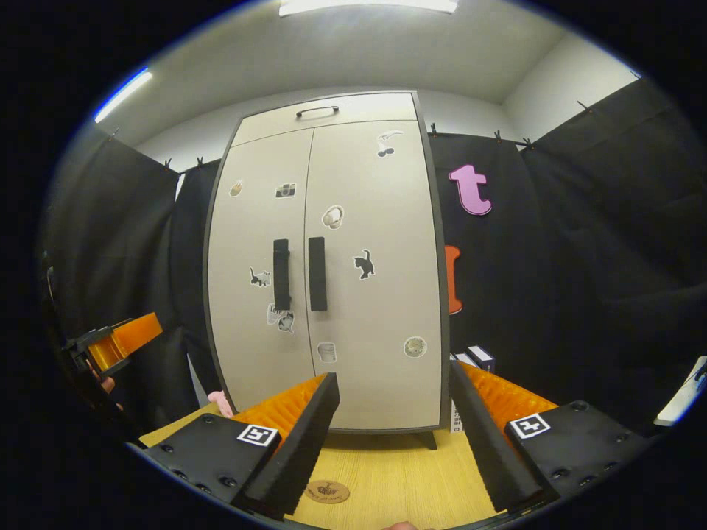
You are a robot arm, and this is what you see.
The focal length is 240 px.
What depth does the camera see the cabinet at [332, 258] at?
0.456 m

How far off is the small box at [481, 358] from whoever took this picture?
0.531 m

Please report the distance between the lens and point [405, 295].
0.437 m

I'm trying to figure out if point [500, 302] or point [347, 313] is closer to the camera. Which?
point [347, 313]

